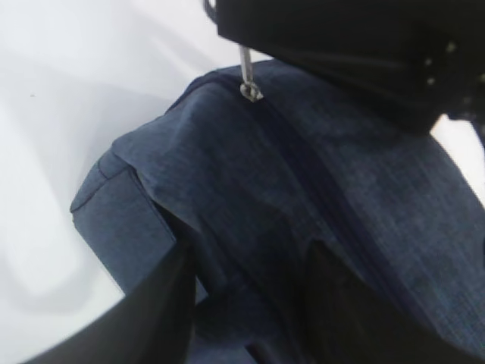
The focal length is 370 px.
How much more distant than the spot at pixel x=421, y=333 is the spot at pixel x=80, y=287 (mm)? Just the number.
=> 170
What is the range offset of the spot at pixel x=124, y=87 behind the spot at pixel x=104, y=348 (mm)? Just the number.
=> 199
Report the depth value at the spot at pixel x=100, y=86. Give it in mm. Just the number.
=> 258
